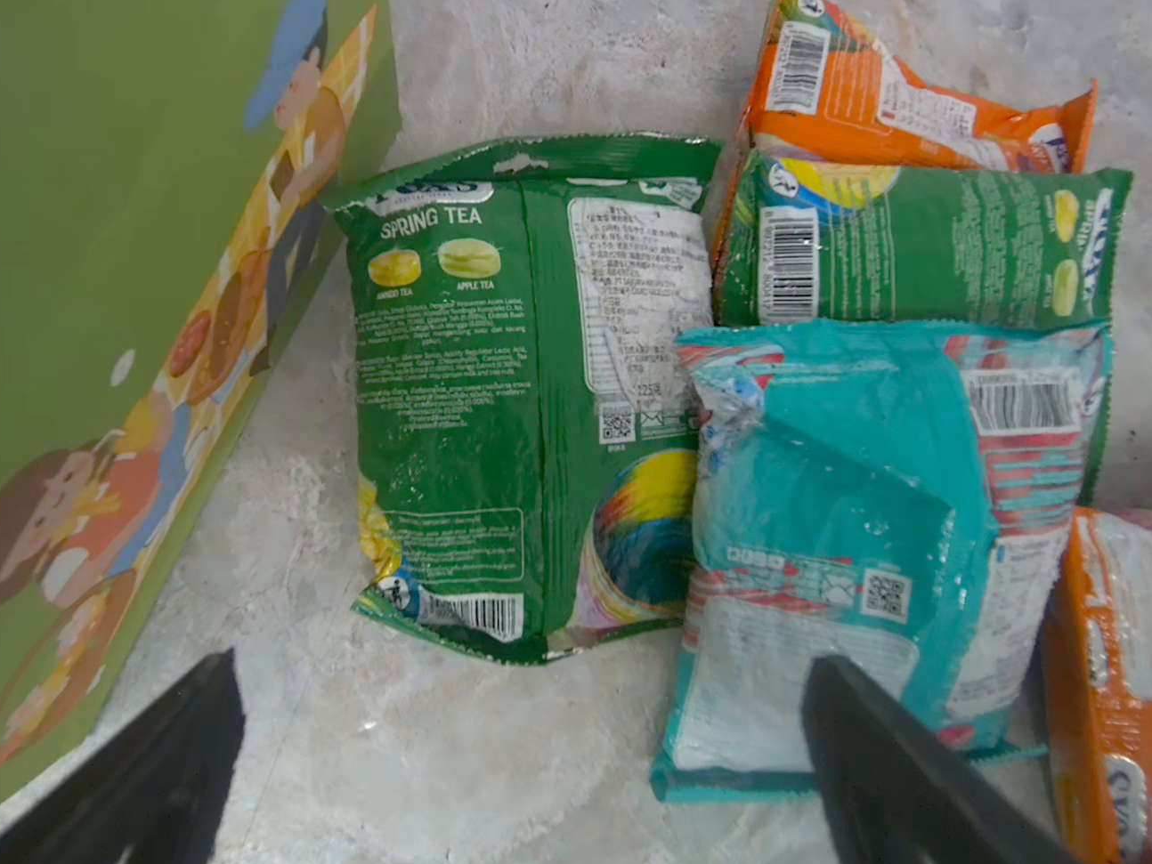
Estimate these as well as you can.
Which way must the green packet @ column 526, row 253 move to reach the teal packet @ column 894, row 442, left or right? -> right
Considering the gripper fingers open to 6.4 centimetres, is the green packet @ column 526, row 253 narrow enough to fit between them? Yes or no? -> No.
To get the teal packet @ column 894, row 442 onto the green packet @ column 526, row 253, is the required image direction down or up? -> up
